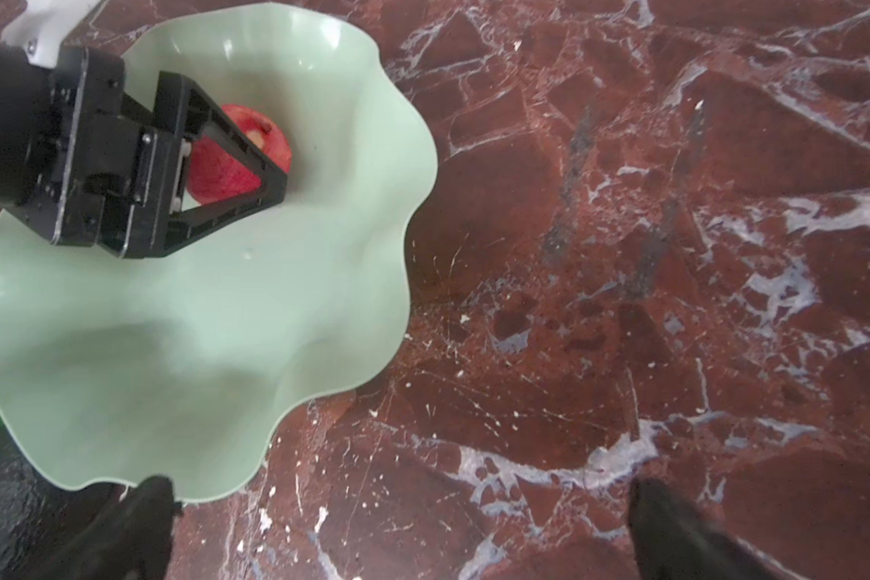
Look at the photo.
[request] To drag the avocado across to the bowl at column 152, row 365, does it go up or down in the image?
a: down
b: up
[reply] b: up
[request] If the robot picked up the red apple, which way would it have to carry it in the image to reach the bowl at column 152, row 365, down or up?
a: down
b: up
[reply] a: down
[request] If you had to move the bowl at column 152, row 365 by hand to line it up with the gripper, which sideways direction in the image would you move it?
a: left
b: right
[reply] b: right
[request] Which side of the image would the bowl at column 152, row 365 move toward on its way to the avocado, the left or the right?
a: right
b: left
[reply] b: left
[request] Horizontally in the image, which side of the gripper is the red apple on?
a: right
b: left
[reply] b: left
